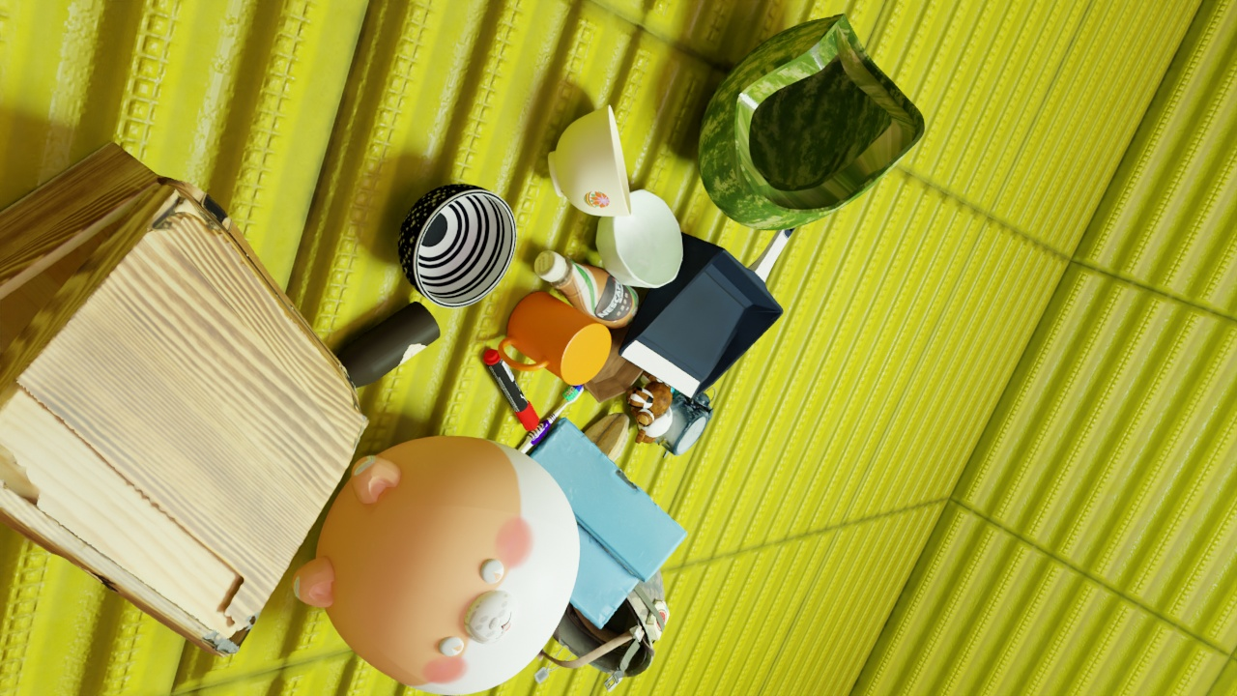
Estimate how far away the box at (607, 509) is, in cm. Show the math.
Edges: (530, 450), (658, 573)
Real span ≈ 23.1 cm
Span in the image = √((658 − 530)² + (573 − 450)²) = 178 px
Focal length ≈ 890 px
Distance from the camera = focal length × real span ÷ span in the image = 890 × 23.1 ÷ 178 = 115.5 cm
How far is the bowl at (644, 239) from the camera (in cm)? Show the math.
Edges: (640, 189), (640, 287)
Real span ≈ 11.7 cm
Span in the image = 287 − 189 = 98 px
Distance from the camera = focal length × real span ÷ span in the image = 890 × 11.7 ÷ 98 = 106.3 cm
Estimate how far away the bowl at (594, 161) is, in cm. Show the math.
Edges: (605, 106), (605, 216)
Real span ≈ 11.8 cm
Span in the image = 216 − 106 = 110 px
Distance from the camera = focal length × real span ÷ span in the image = 890 × 11.8 ÷ 110 = 95.5 cm
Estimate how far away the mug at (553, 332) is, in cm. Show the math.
Edges: (509, 316), (604, 364)
Real span ≈ 12.2 cm
Span in the image = √((604 − 509)² + (364 − 316)²) = 106 px
Distance from the camera = focal length × real span ÷ span in the image = 890 × 12.2 ÷ 106 = 102.4 cm
